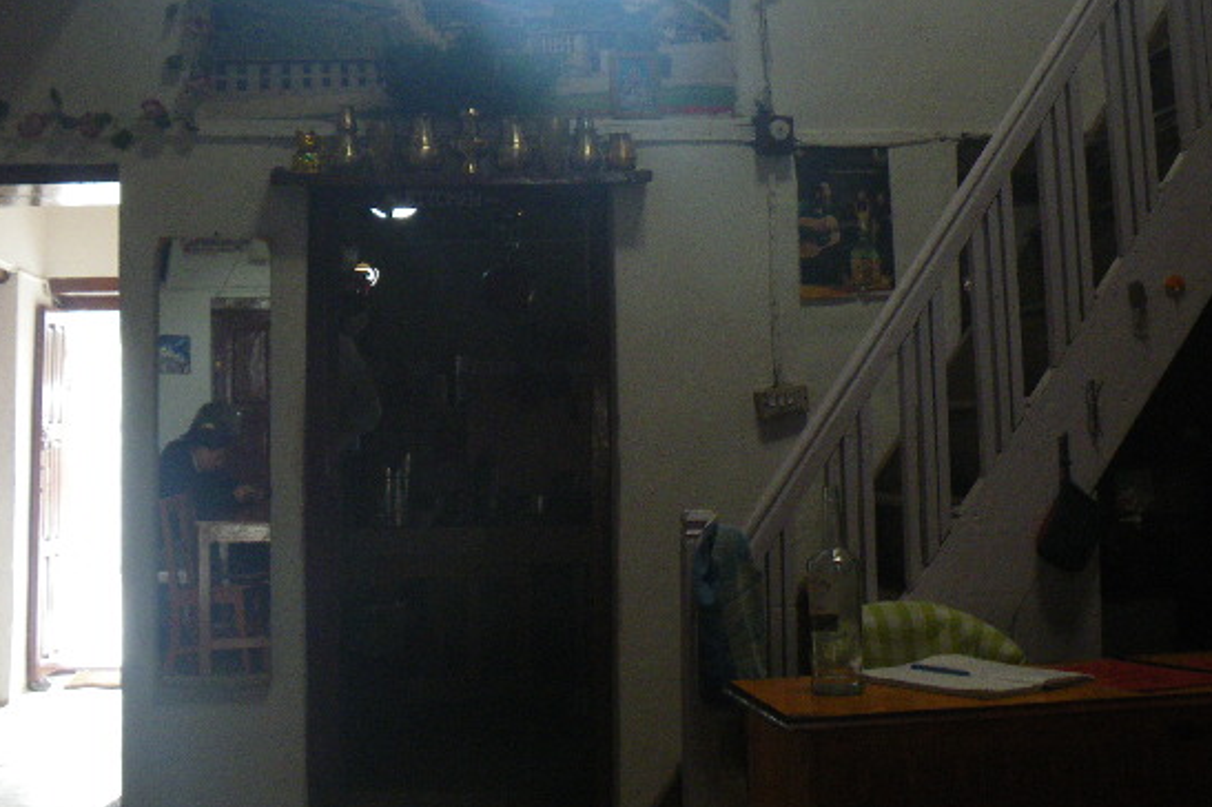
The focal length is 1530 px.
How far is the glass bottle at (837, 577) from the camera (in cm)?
217.3
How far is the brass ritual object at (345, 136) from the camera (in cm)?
414.7
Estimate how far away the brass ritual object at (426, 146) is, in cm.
415.1
